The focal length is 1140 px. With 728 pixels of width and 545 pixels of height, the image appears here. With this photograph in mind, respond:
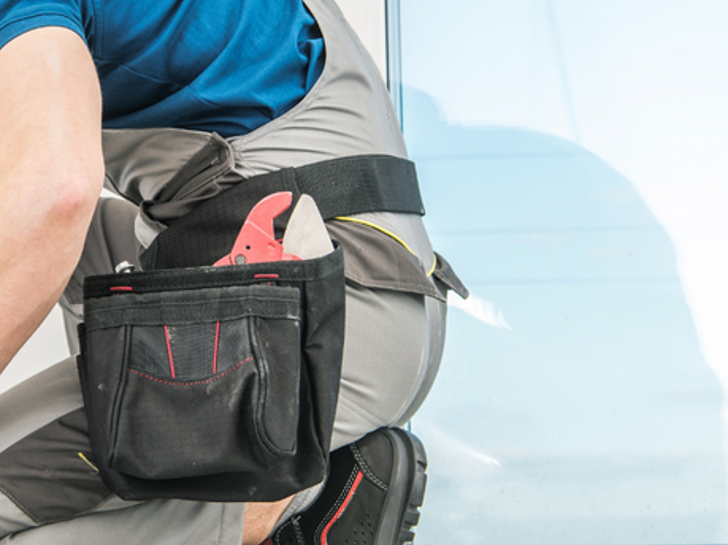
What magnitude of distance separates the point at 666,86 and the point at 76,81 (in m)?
1.03

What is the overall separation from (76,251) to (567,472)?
974 mm

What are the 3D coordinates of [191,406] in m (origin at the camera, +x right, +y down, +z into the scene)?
(-0.14, 0.10, 0.89)

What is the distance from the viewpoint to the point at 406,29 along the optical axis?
1.76 metres

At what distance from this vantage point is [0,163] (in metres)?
0.87

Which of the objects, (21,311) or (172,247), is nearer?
(21,311)

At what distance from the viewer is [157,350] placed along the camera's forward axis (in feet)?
2.95

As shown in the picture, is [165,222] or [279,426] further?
[165,222]

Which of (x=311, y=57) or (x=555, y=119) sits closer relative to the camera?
(x=311, y=57)

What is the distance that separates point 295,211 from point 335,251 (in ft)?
0.17

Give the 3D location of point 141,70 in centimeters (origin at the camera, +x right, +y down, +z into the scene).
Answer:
(-20, -19, 103)

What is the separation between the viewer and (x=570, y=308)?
1.68 m

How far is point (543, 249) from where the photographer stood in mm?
1693

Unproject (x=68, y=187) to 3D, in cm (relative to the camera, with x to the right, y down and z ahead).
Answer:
(-23, -7, 86)

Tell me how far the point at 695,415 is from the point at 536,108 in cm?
48

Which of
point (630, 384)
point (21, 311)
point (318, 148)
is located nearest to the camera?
point (21, 311)

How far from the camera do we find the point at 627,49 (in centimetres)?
170

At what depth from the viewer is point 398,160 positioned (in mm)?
1138

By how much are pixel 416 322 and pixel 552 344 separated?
0.62 metres

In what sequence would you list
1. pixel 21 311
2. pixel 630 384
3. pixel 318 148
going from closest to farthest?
pixel 21 311 < pixel 318 148 < pixel 630 384

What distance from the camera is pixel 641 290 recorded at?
1670mm

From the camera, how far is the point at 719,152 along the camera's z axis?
65.5 inches

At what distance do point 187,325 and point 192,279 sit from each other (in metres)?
0.04
